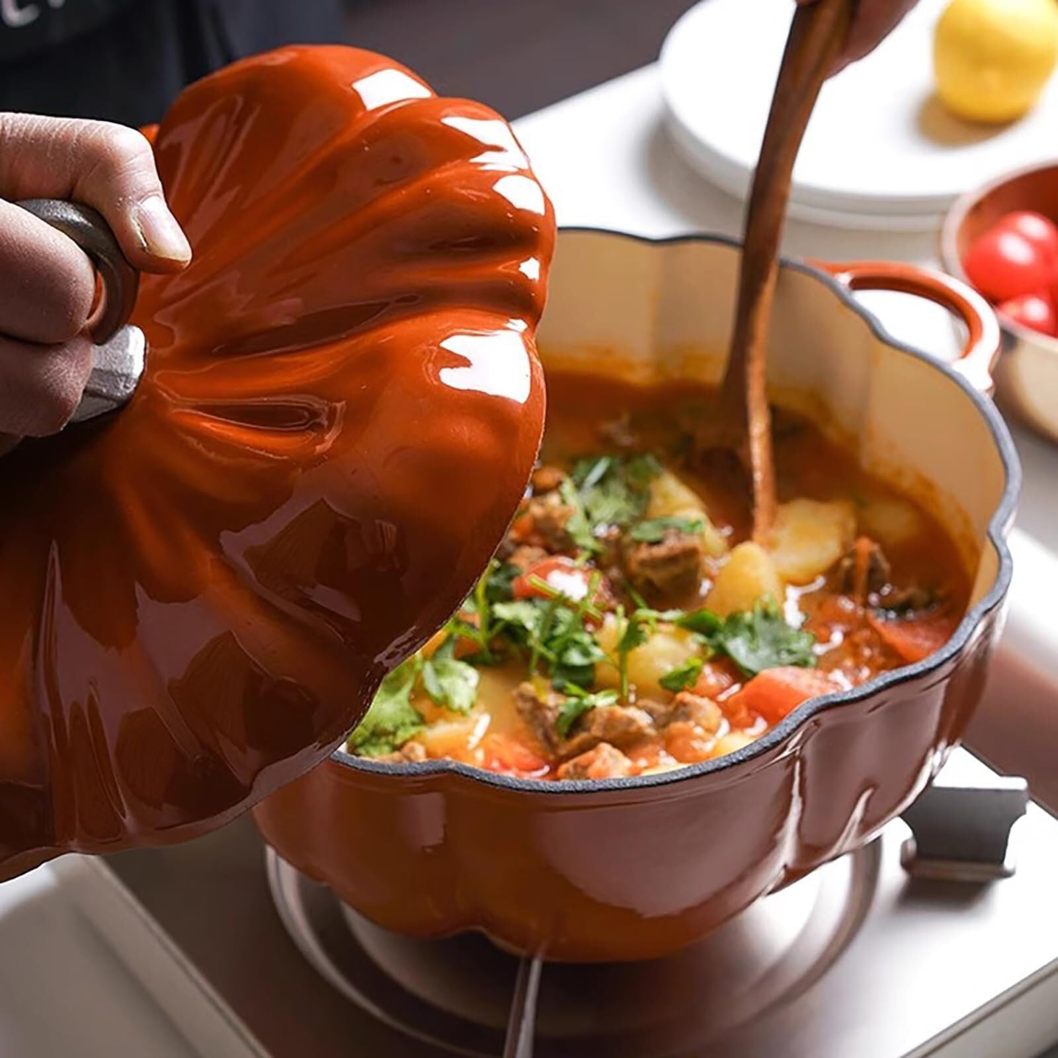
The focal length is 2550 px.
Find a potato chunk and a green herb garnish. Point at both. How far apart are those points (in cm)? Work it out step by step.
Potato chunk: pixel (645, 657), depth ≈ 84.2 cm
Green herb garnish: pixel (764, 640), depth ≈ 85.3 cm
Offset across the image ≈ 4.0 cm
Depth offset = 85.3 − 84.2 = 1.1 cm
Total distance = √(offset across the image² + depth offset²) = √(4.0² + 1.1²) = 4.1 cm
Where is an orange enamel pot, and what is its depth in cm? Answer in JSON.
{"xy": [763, 786], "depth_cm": 70.9}
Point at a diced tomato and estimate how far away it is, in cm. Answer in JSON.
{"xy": [781, 692], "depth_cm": 82.3}
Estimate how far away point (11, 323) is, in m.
0.58
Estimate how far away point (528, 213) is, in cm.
65.2
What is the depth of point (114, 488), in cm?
63.0
